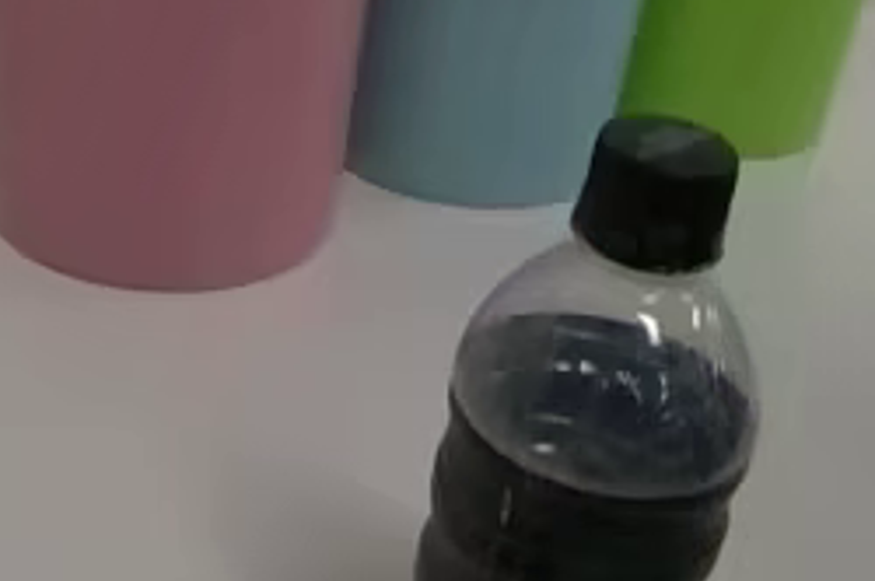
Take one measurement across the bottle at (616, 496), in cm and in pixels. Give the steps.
Physical size ≈ 6.5 cm
Edge pixels: (437, 461), (728, 519)
Size in the image = √((728 − 437)² + (519 − 461)²) = 297 px
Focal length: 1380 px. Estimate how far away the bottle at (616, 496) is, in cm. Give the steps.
Depth = focal length × physical size / size in the image = 1380 × 6.5 / 297 = 30.2 cm
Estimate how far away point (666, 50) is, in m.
0.698
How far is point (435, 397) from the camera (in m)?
0.511
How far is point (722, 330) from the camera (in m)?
0.296
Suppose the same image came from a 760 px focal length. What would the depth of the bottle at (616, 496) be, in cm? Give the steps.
Depth = focal length × physical size / size in the image = 760 × 6.5 / 297 = 16.6 cm
